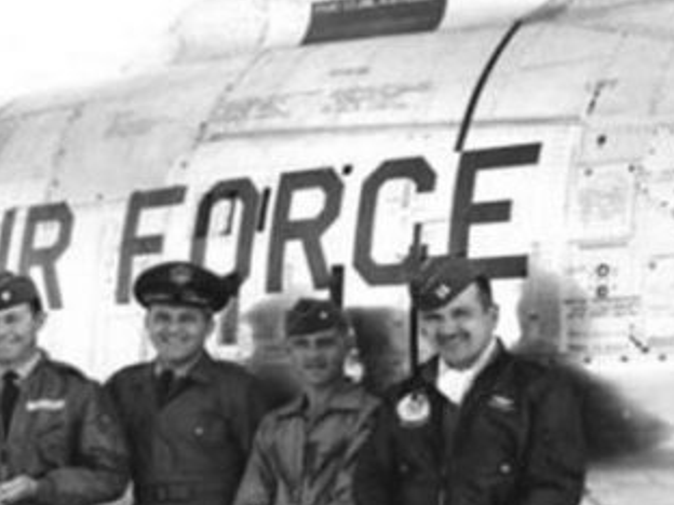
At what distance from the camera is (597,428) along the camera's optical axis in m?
5.61

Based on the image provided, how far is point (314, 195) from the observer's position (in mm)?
6162

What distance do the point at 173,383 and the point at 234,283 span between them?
2.55 ft

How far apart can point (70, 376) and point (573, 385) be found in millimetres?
1407

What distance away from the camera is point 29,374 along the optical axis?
18.0ft

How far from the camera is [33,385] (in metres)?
5.44

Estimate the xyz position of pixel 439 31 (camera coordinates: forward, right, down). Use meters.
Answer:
(6.57, 0.34, -0.73)

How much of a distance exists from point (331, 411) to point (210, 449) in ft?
1.22

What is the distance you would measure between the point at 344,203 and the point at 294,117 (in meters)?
0.49

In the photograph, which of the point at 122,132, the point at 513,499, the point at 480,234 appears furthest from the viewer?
the point at 122,132

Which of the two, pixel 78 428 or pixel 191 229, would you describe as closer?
pixel 78 428

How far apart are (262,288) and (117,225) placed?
739mm

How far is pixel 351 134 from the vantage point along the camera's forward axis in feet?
20.5

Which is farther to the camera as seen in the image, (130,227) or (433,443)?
(130,227)

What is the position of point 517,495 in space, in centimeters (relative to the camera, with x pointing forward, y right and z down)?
(485, 44, 60)

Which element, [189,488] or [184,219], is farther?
[184,219]

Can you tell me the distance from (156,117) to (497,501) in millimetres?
2512

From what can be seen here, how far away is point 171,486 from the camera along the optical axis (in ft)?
17.5

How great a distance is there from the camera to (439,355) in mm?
5161

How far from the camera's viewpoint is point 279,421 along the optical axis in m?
5.26

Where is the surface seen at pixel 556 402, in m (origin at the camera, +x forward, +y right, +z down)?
(4.87, 0.54, 0.37)

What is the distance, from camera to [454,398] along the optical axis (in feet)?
18.8

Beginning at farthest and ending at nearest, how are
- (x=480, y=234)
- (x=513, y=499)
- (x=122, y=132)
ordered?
1. (x=122, y=132)
2. (x=480, y=234)
3. (x=513, y=499)
